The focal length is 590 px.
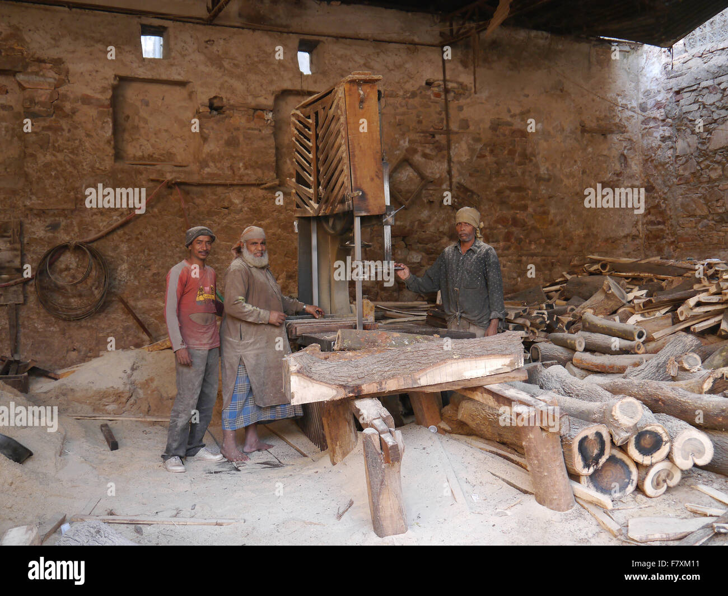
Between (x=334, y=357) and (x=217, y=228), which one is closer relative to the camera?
(x=334, y=357)

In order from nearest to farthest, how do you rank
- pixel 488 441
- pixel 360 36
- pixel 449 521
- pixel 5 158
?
1. pixel 449 521
2. pixel 488 441
3. pixel 5 158
4. pixel 360 36

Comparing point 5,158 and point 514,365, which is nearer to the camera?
point 514,365

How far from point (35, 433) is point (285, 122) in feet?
16.7

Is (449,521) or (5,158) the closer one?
(449,521)

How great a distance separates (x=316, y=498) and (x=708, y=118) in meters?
8.76

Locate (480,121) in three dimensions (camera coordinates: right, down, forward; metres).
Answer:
(1.79, -2.71, 9.08)

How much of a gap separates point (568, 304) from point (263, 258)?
14.1 feet

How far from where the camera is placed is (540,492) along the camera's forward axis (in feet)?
10.7

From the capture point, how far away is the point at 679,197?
9.62 meters

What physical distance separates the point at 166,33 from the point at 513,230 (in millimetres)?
5631

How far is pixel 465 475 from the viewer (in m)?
3.63

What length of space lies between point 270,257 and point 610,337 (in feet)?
14.1

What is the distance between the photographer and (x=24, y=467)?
13.5 ft

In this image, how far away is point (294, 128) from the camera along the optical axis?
5.72 metres

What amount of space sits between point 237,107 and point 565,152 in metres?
5.23

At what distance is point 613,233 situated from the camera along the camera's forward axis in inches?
389

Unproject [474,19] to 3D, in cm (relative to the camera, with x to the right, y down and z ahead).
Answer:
(165, -415, 886)

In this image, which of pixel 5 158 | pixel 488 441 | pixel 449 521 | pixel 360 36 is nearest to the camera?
pixel 449 521

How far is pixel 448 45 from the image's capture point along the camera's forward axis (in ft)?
29.2

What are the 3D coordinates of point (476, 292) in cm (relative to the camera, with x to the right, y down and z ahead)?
(98, -4, 520)

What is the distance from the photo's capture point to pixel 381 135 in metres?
4.56

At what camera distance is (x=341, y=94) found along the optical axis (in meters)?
4.54
